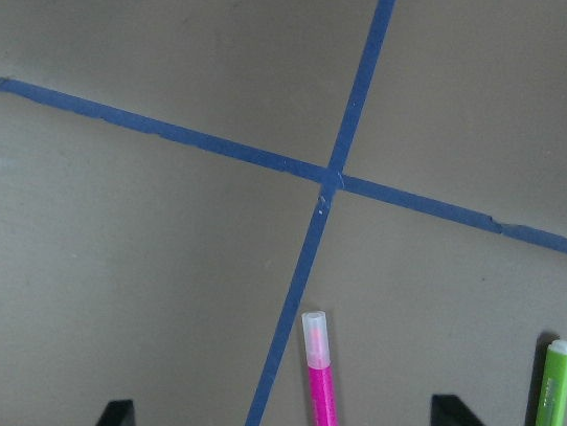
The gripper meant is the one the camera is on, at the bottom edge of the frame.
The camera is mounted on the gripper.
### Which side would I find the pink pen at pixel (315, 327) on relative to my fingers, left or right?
Right.

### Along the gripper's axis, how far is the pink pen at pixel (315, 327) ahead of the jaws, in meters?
0.154 m.

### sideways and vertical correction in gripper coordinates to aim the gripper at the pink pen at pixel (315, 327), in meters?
Right by 0.034 m, down by 0.020 m.

